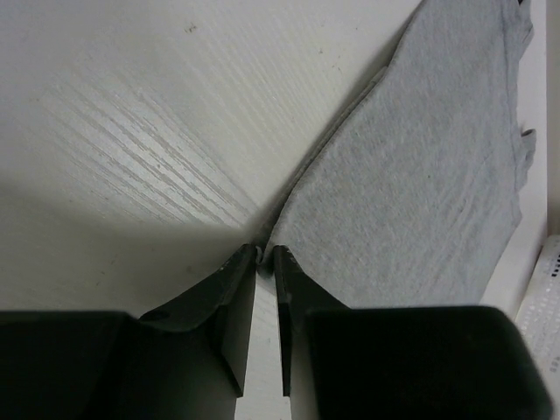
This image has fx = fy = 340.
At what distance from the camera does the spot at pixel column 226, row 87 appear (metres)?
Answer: 0.128 metres.
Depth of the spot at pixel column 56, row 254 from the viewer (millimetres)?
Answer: 102 millimetres.
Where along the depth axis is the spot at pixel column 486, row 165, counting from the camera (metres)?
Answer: 0.330 metres.
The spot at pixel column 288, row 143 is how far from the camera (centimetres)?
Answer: 15.4 centimetres.
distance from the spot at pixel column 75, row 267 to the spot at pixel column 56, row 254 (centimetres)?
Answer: 0.7 centimetres.
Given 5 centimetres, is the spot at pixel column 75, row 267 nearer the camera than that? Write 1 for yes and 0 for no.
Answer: 0
